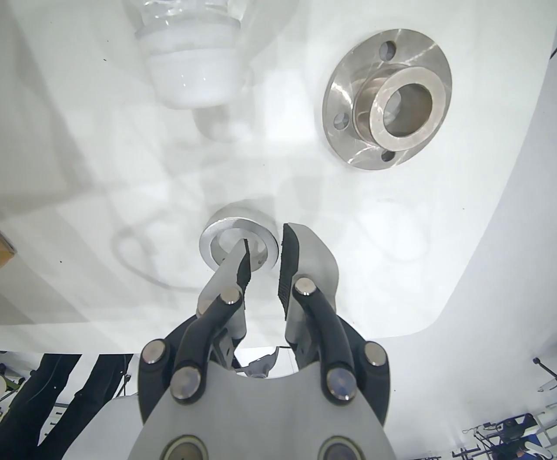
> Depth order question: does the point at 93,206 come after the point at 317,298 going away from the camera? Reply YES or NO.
YES
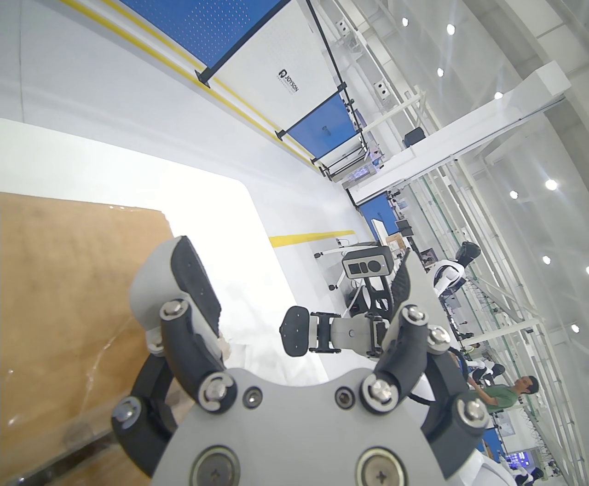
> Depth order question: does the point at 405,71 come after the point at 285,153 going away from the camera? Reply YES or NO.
YES
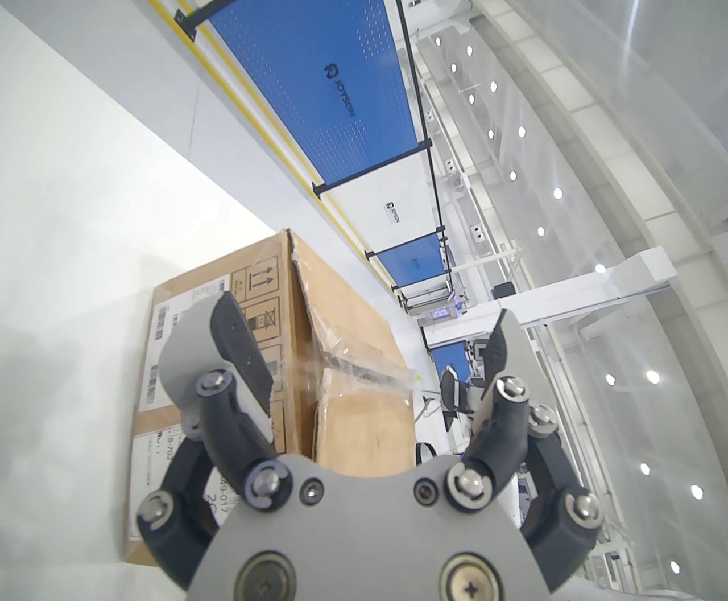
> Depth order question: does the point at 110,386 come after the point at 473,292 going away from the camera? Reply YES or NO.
NO
